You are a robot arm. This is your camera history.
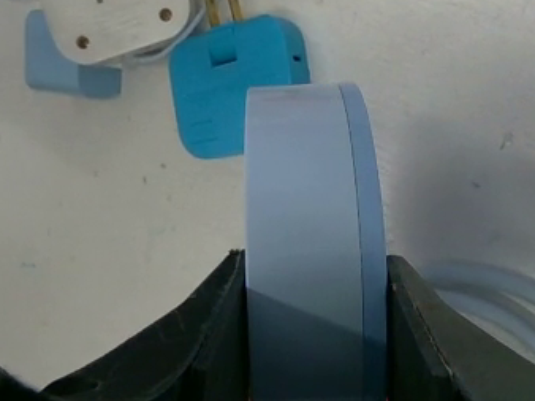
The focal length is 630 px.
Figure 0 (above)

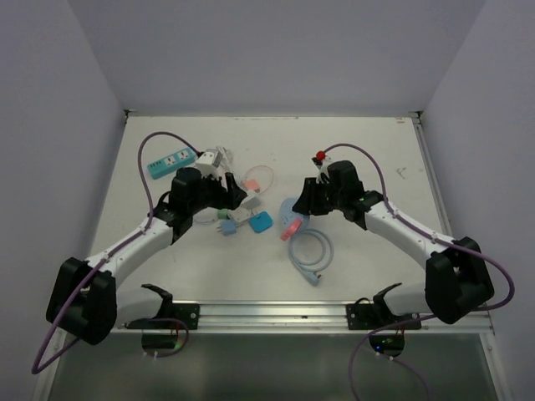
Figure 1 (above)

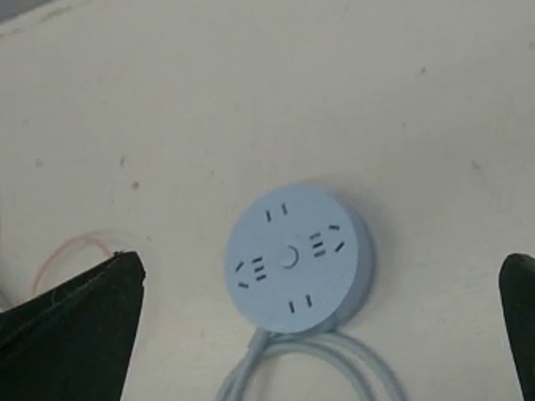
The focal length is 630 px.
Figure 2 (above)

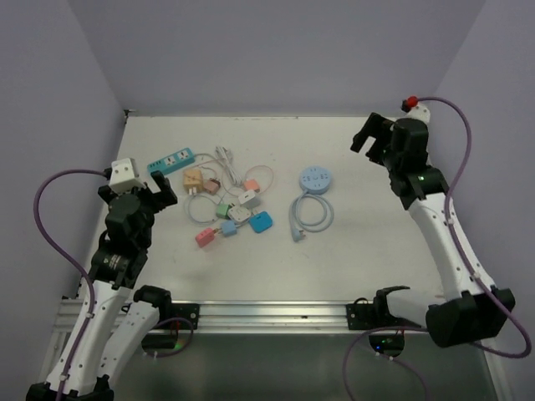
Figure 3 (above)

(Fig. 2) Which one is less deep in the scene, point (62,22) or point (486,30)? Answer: Going with point (486,30).
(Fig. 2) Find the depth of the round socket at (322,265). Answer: Close to 0.406 m.
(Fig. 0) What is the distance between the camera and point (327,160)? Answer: Roughly 0.127 m.
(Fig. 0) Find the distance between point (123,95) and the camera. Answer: I'd say 0.329 m.
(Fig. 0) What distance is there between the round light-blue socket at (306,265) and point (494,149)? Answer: roughly 0.134 m
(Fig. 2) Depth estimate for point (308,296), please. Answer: 0.406 m.
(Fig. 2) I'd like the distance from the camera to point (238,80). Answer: It's 0.501 m away.
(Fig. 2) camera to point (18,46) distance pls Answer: About 0.614 m.
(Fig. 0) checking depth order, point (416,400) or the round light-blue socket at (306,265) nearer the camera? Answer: Pretty sure it's point (416,400).
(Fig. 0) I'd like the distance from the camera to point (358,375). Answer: 0.121 m, roughly.
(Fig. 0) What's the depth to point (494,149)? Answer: That's 0.225 m.
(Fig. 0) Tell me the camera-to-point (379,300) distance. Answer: Approximately 0.119 m.
